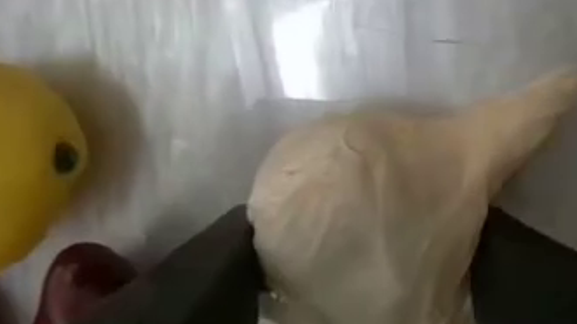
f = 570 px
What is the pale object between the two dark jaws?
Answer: It looks like a bulb of garlic.
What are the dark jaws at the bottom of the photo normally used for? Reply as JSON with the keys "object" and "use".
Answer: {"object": "gripper jaws", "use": "grasping and holding things"}
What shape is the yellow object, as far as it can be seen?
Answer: The yellow object looks rounded.
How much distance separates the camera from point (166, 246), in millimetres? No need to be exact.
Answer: 144 millimeters
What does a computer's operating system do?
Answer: It manages the computer's hardware and lets other programs run on it.
